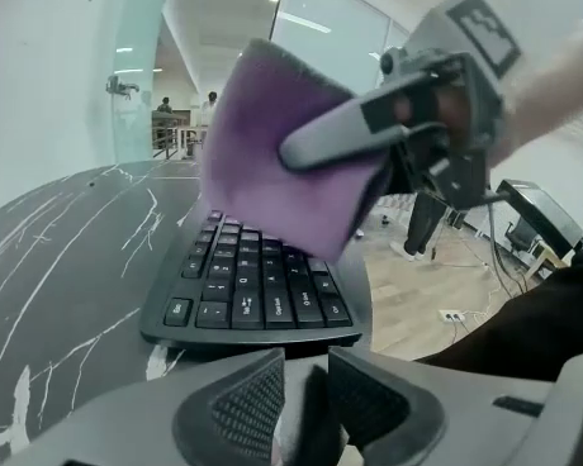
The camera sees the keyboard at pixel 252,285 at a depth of 4.8 in.
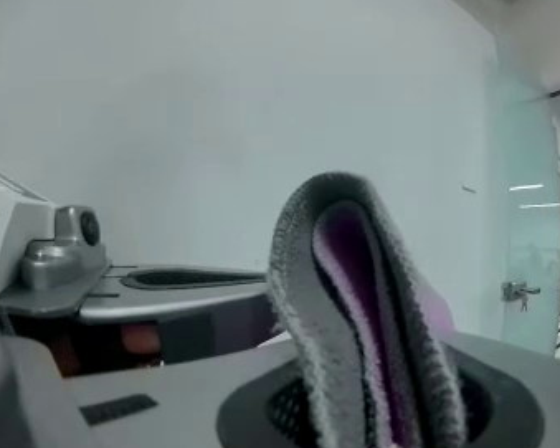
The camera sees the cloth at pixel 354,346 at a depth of 3.3 in.
